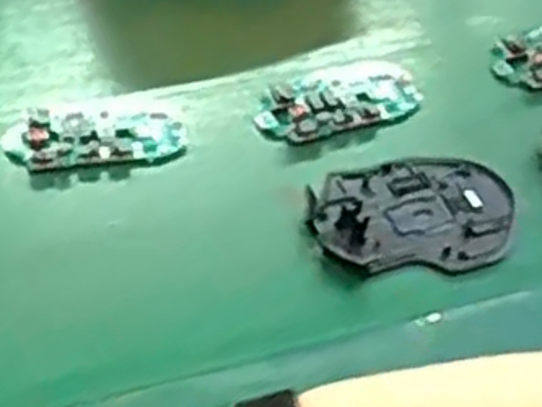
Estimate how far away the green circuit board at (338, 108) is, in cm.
61.6
